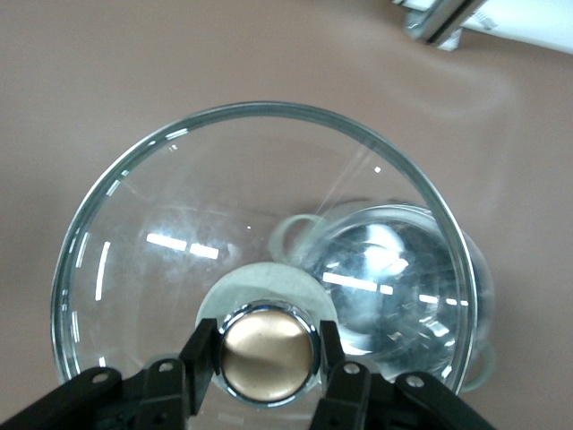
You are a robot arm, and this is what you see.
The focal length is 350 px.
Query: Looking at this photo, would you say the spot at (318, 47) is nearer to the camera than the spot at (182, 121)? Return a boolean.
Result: False
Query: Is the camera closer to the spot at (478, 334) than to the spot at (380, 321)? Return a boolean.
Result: False
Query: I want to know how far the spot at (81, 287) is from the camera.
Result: 0.188 metres, roughly.
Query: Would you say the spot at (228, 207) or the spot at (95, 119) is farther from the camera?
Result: The spot at (95, 119) is further away.
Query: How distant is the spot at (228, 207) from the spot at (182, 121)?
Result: Looks like 0.055 metres.
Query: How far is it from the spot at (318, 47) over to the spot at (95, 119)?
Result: Straight line: 0.351 metres.
